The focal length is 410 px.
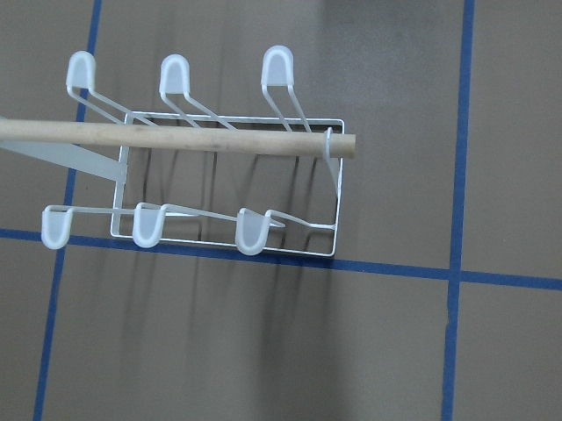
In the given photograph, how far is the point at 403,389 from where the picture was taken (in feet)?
1.208

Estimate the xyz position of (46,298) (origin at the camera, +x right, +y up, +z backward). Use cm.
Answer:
(-25.2, -9.6, -43.2)

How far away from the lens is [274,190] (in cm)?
40.5

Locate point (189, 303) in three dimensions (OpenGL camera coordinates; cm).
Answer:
(-9.3, -9.4, -40.7)

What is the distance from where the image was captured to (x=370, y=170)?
393mm

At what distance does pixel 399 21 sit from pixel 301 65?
10.5 cm

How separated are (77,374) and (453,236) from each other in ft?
1.309

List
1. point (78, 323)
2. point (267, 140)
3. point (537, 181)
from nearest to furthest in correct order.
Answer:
point (267, 140), point (537, 181), point (78, 323)

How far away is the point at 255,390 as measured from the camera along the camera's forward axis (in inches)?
15.28

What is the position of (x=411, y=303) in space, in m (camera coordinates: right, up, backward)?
(0.119, -0.087, -0.375)

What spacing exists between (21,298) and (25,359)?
0.064 m

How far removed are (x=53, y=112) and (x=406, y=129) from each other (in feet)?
1.256

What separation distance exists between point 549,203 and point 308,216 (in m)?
0.218

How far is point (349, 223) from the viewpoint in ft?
1.281

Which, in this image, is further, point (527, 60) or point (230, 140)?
point (527, 60)

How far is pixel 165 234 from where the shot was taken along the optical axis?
0.416m

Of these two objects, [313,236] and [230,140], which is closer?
[230,140]

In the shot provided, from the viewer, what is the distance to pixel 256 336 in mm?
393

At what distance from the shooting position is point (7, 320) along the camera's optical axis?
43.7cm

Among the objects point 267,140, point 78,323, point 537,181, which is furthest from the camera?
point 78,323

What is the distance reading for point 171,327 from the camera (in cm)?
40.7

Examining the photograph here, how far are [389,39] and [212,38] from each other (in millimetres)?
184

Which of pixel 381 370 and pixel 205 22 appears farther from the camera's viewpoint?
pixel 205 22
